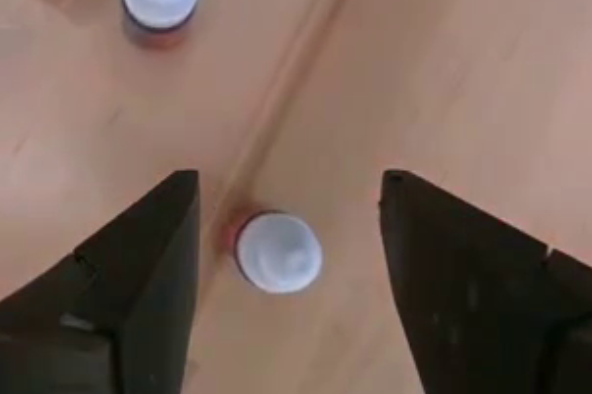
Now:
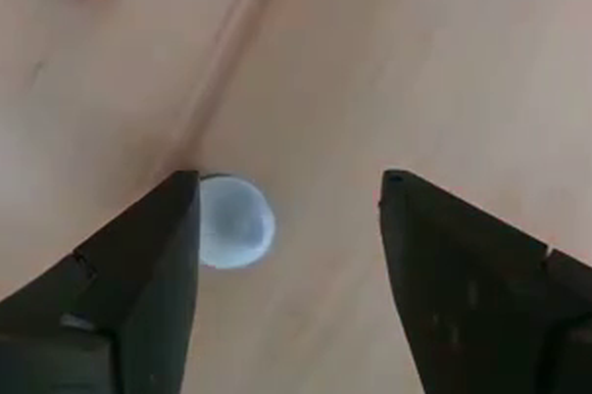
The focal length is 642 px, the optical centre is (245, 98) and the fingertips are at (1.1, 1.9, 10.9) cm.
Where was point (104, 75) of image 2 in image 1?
[172, 121]
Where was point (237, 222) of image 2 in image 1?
[289, 253]
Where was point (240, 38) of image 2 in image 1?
[290, 87]
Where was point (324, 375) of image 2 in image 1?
[364, 393]
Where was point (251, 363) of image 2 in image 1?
[298, 380]
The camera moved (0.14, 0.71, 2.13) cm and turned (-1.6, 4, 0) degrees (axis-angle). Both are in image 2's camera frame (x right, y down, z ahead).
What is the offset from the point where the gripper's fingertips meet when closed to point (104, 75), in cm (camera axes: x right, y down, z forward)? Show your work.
Same point in image 1: (172, 121)
Lens distortion: small
Corrected for the turn = (172, 121) rotated by (1.6, -4, 0) degrees = (126, 103)
Disparity in y = 103 - 75 = 28 px
Pixels from centre = 103 - 98 = 5 px
Depth = (focal length × move down - pixels from centre × move ahead) / disparity = (642 × 0.71 - 5 × 2.13) / 28 = (455.82 - 10.65) / 28 = 445.17 / 28 = 15.9 cm
Right of the camera = (x - centre x) × depth / focal length = (104 - 245) × 15.9 / 642 = -3.5 cm
Down from the camera = (y - centre y) × depth / focal length = (75 - 98) × 15.9 / 642 = -0.6 cm
Offset = (right, down, depth) - fingertips = (-3.5, -0.6, 15.9) - (1.1, 1.9, 10.9) = (-4.6, -2.5, 5.0) cm
Is that point where the fingertips would close? no
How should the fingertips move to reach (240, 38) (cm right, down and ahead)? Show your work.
Same point in image 1: (290, 87)
Lens distortion: small
Corrected for the turn = (290, 87) rotated by (1.6, -4, 0) degrees = (245, 69)
Disparity in y = 69 - 38 = 31 px
Pixels from centre = 69 - 98 = -29 px
Depth = (focal length × move down - pixels from centre × move ahead) / disparity = (642 × 0.71 - (-29) × 2.13) / 31 = (455.82 - (-61.77)) / 31 = 517.59 / 31 = 16.7 cm
Right of the camera = (x - centre x) × depth / focal length = (240 - 245) × 16.7 / 642 = -0.1 cm
Down from the camera = (y - centre y) × depth / focal length = (38 - 98) × 16.7 / 642 = -1.6 cm
Offset = (right, down, depth) - fingertips = (-0.1, -1.6, 16.7) - (1.1, 1.9, 10.9) = (-1.2, -3.5, 5.8) cm
Is that point where the fingertips would close? no
